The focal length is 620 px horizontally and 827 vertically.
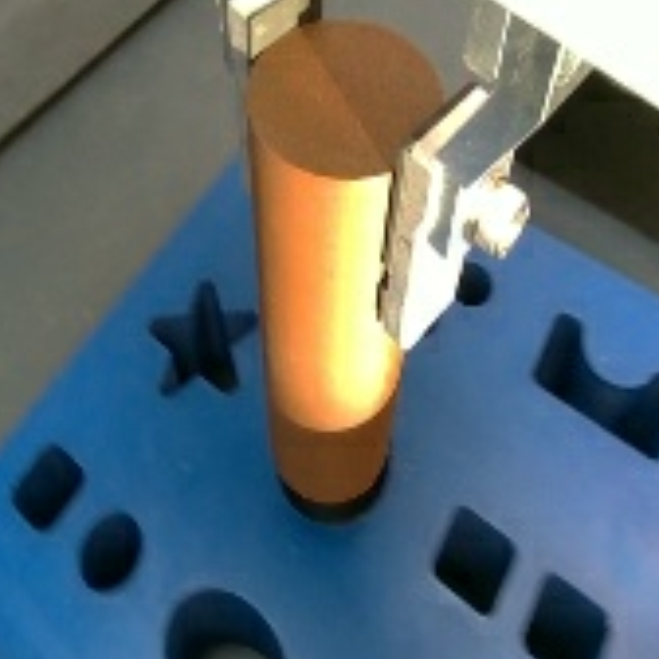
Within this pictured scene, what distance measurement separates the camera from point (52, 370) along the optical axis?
1.001 ft

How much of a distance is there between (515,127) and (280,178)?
0.044 metres

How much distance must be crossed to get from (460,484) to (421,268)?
0.374 feet

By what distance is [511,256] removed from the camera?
26.7cm

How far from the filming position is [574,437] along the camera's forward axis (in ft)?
0.749

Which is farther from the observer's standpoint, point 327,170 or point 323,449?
point 323,449

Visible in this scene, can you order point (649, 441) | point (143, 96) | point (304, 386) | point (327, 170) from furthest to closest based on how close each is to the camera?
point (143, 96) → point (649, 441) → point (304, 386) → point (327, 170)

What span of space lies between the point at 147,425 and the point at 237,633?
7.0cm

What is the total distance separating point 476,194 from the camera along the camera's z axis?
111 mm

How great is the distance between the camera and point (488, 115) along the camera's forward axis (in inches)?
4.39

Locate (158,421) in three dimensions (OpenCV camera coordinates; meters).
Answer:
(-0.066, 0.027, 0.233)

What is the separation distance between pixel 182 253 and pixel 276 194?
0.158m

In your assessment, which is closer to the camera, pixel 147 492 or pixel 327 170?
pixel 327 170

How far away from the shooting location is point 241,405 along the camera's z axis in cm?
23.5

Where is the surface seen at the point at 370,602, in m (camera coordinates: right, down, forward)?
(0.013, 0.068, 0.201)

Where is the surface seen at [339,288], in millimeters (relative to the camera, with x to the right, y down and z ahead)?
(2, -7, 133)

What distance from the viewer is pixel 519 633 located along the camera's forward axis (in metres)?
0.196

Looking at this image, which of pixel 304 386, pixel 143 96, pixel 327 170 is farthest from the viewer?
pixel 143 96

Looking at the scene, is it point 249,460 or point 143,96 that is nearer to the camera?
point 249,460

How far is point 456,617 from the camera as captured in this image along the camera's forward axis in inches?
7.82

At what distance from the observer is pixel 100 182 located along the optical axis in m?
0.367

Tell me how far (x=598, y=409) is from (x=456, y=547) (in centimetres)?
7.4

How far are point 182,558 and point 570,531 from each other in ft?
0.438
